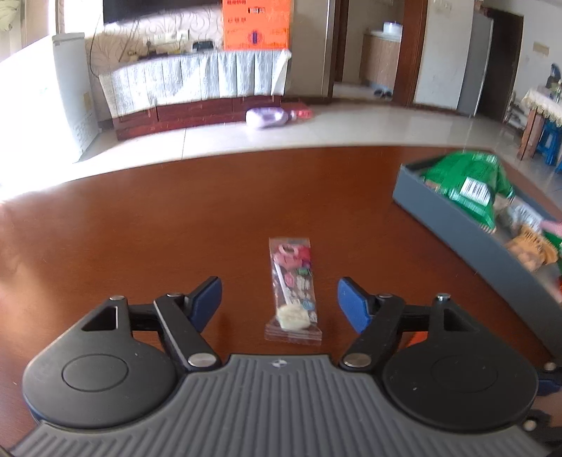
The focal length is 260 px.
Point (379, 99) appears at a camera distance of 9 feet.
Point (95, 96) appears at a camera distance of 5 feet.
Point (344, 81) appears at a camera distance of 11 feet.
